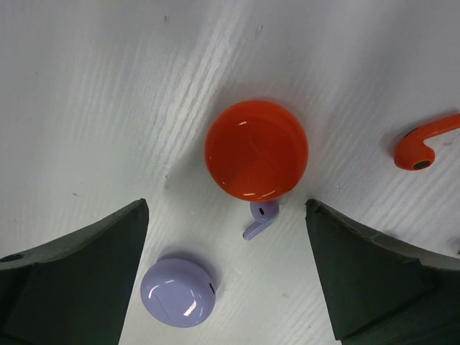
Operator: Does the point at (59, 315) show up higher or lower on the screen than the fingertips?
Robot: lower
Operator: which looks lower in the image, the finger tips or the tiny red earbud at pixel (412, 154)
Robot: the finger tips
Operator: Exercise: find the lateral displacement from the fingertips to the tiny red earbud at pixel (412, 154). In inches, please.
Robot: right: 3.2
